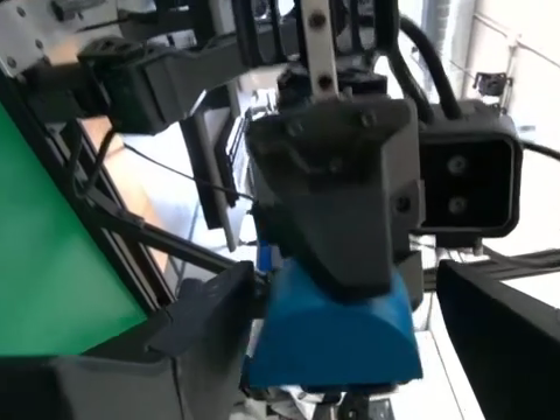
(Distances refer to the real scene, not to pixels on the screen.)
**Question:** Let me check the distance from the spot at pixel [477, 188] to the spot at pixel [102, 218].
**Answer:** 42.2 cm.

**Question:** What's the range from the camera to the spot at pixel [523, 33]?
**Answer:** 309.7 cm.

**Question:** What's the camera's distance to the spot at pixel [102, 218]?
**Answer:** 46.1 cm.

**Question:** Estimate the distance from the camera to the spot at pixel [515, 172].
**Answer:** 15.4 cm.

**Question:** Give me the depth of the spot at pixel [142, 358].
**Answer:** 5.7 cm.

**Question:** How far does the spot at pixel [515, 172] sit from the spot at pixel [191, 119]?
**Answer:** 76.4 cm.

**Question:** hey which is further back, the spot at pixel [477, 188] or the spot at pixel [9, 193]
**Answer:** The spot at pixel [9, 193].

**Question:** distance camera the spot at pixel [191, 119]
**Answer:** 83.8 cm.

